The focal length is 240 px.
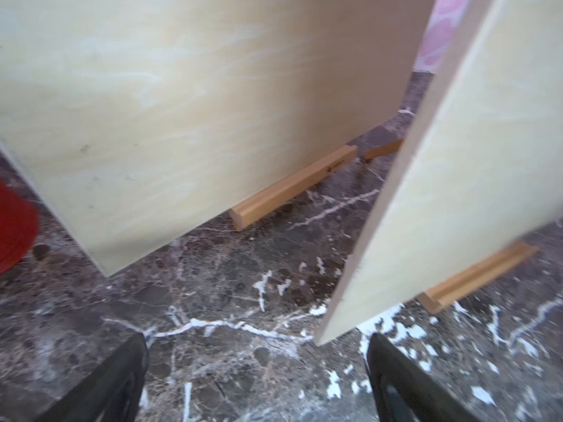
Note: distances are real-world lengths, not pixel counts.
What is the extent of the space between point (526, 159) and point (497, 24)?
0.409ft

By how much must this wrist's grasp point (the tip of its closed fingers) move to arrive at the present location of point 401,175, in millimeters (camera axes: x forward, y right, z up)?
(10, 60, 64)

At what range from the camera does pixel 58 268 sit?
21.7 centimetres

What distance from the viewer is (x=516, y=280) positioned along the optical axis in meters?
0.385

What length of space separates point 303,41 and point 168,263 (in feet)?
0.804

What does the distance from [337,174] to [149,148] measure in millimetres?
288

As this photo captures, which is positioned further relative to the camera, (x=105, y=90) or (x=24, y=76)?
(x=105, y=90)

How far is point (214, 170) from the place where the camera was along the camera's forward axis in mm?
205

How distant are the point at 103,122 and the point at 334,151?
0.865 ft

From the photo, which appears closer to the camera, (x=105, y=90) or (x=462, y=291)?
(x=105, y=90)

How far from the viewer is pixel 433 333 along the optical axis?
1.023 ft

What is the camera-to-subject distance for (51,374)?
0.184 metres

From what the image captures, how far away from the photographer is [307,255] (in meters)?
0.306

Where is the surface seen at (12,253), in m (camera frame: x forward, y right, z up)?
(0.199, -0.258, -0.038)

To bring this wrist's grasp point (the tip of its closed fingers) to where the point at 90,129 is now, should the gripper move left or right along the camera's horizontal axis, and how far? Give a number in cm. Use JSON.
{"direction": "left", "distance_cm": 10.0}

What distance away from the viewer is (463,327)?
32.7 cm

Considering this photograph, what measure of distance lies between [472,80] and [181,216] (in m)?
0.198

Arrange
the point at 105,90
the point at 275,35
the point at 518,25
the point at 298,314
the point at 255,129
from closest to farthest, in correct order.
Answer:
the point at 518,25 → the point at 105,90 → the point at 275,35 → the point at 255,129 → the point at 298,314

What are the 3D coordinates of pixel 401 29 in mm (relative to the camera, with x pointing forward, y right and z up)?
(300, 142, 204)

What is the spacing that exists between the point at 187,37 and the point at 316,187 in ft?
0.827

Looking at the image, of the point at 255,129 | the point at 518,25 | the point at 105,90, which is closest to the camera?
the point at 518,25

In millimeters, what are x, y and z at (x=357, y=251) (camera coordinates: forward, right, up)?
(139, 42, -21)

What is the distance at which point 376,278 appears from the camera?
0.560 ft

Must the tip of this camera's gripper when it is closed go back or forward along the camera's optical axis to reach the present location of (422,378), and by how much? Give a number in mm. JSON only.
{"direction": "back", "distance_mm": 20}

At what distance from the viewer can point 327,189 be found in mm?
362

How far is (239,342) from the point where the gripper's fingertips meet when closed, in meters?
0.169

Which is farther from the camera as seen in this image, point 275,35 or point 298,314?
point 298,314
